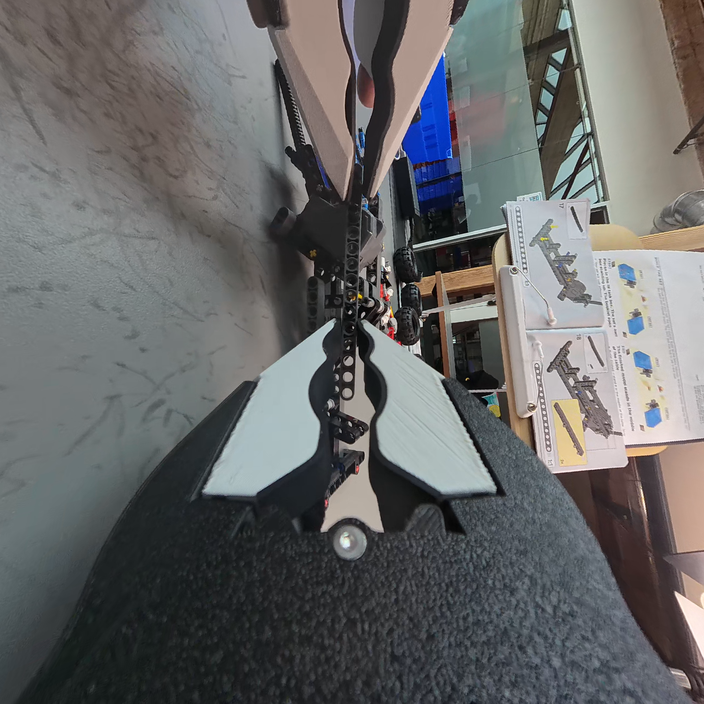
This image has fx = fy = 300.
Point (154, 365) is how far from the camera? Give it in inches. 3.8 inches.
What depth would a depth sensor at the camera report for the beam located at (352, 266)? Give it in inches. 5.8 inches.
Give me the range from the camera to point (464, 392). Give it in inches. 3.6 inches.
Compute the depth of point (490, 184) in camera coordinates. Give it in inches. 156.0 inches.
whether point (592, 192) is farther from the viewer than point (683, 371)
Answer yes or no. Yes.
